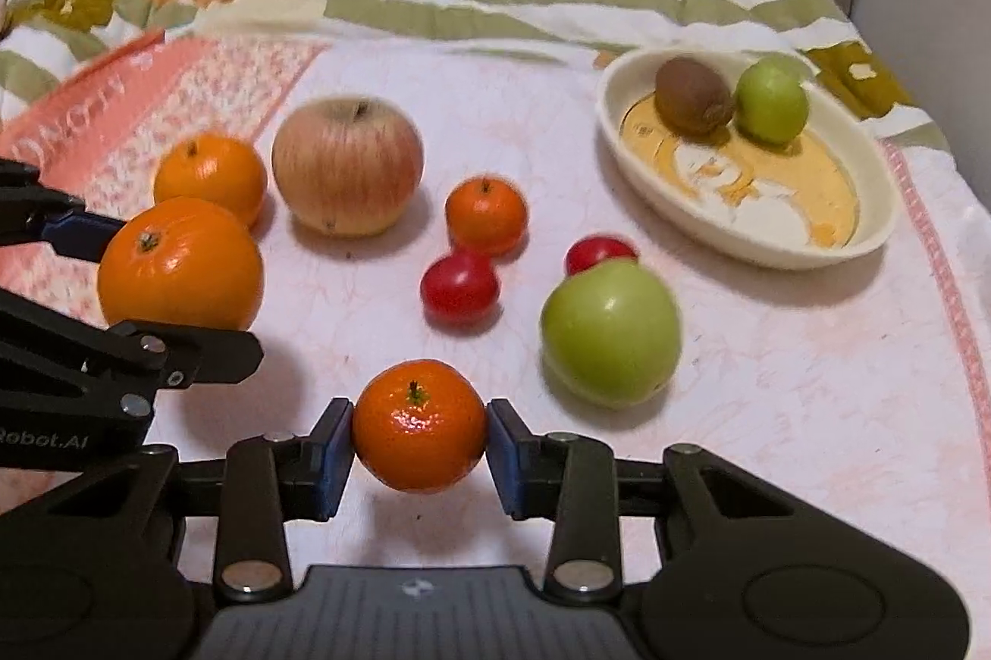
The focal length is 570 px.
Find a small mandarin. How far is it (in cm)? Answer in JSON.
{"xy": [418, 426], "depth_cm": 12.4}
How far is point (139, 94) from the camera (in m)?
0.391
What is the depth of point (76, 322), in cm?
11.8
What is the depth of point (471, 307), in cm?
23.1
